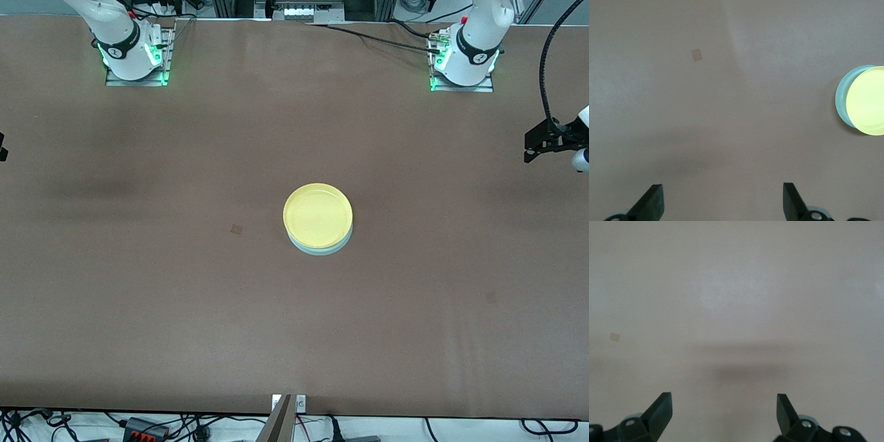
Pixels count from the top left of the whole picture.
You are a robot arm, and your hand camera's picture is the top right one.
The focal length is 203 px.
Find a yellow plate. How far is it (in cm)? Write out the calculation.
Location: (874, 100)
Edges: (874, 67), (874, 135)
Apparent size = 135 - 67 = 68 px
Physical size ~ 18.1 cm
Depth = focal length * physical size / apparent size = 203 * 18.1 / 68 = 54.0 cm
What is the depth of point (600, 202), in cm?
58.5
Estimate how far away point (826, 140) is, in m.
0.58
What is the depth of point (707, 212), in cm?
59.7
